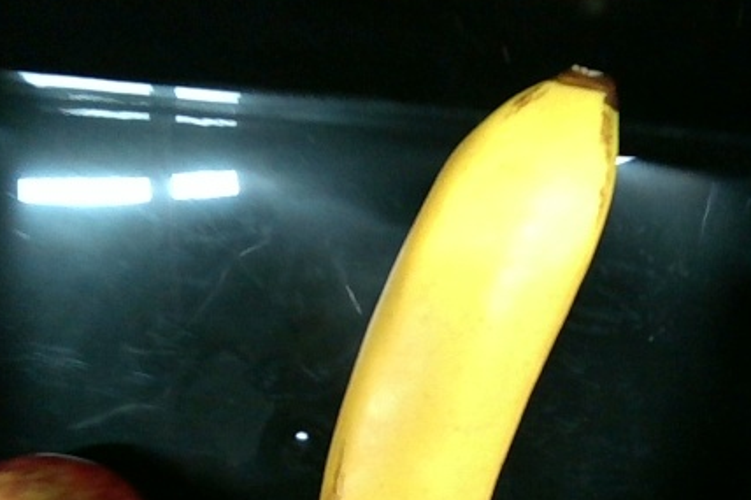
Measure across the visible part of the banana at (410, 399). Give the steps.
Physical size ≈ 3.4 cm
Edges: (350, 382), (515, 431)
Apparent size = √((515 − 350)² + (431 − 382)²) = 172 px
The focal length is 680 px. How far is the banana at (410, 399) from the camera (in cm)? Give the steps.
Depth = focal length × physical size / apparent size = 680 × 3.4 / 172 = 13.4 cm
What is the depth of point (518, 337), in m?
0.130
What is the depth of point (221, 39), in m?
0.167
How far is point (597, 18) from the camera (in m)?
0.140
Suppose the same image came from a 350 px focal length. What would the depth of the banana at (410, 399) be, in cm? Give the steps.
Depth = focal length × physical size / apparent size = 350 × 3.4 / 172 = 6.9 cm
